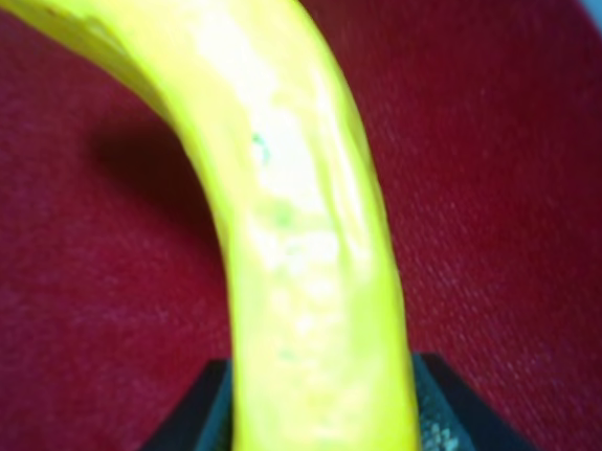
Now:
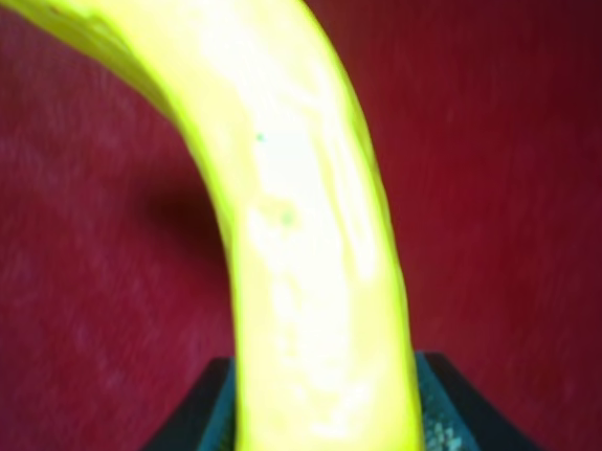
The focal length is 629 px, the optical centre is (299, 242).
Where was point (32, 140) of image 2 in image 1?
out of view
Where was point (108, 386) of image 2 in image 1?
out of view
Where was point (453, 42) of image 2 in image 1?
hidden
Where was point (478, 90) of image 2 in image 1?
hidden
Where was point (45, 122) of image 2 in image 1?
out of view
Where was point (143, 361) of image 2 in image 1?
out of view
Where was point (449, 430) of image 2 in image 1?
on the gripper
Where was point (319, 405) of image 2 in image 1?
moved
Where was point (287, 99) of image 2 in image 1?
moved
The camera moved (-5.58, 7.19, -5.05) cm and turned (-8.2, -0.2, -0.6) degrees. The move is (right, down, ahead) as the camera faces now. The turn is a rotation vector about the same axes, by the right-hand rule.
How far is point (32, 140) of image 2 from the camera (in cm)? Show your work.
Match in image 1: out of view, so can't triangulate
Estimated depth ≈ 21.7 cm
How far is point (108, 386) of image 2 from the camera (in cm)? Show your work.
Match in image 1: out of view, so can't triangulate
Estimated depth ≈ 21.4 cm
